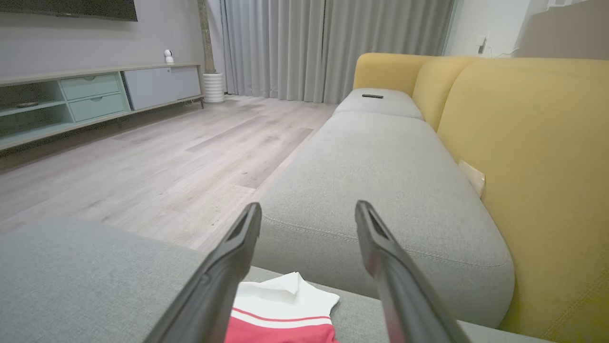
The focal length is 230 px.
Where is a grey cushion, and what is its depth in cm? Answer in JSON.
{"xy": [375, 158], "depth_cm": 72.1}
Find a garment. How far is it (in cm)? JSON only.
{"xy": [282, 307], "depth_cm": 28.7}
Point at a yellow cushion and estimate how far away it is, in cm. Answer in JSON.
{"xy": [523, 127], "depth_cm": 53.0}
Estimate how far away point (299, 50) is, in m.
3.252
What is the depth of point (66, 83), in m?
1.494
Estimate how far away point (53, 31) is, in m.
1.603
